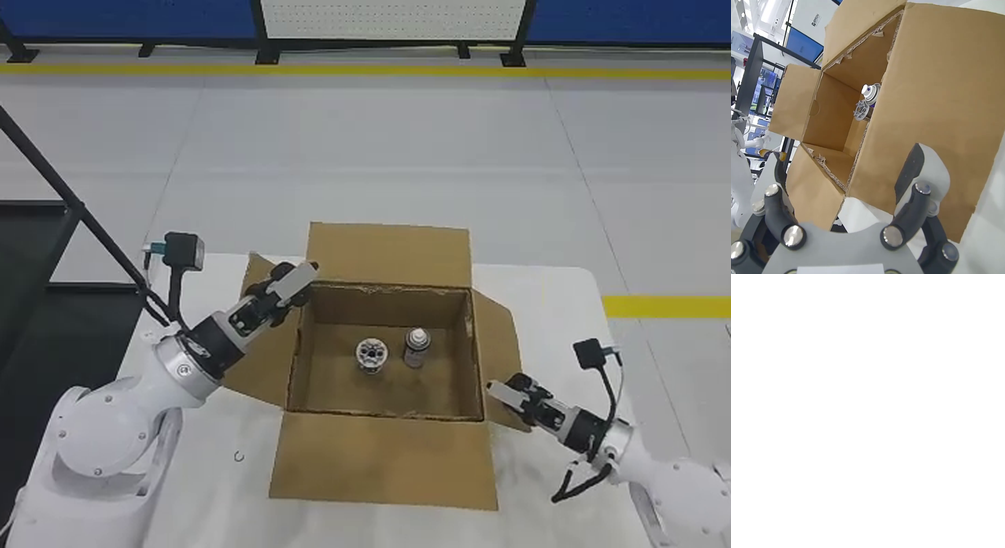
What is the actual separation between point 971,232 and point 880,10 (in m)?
0.33

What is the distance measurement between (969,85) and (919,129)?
6.4 cm

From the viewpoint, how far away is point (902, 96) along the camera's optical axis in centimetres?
15.1

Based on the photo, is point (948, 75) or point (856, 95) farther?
point (856, 95)

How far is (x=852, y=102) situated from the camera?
0.45 meters

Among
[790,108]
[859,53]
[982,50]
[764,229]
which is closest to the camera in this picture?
[764,229]

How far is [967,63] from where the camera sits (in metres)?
0.14

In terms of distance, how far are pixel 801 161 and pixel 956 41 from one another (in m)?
0.34

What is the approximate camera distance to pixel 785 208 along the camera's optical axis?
0.215 feet

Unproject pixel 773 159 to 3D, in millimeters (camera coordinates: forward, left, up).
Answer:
(94, 73, -18)

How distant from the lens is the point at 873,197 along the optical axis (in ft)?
0.52

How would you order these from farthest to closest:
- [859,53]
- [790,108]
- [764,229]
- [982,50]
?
[790,108] → [859,53] → [982,50] → [764,229]

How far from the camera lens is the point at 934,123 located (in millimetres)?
145

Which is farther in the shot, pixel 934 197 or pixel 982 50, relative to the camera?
pixel 982 50

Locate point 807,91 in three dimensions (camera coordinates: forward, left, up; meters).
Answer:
(0.362, 0.173, 0.128)

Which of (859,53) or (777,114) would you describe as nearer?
(859,53)

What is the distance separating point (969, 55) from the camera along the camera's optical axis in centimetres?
13.7

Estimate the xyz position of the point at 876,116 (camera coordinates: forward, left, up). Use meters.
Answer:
(0.158, -0.010, 0.022)

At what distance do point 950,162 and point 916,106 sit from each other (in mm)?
66

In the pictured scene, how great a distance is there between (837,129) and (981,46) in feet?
1.23

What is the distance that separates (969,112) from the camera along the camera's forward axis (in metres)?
0.14

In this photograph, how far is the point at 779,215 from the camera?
59 mm

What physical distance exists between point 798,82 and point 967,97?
15.46 inches
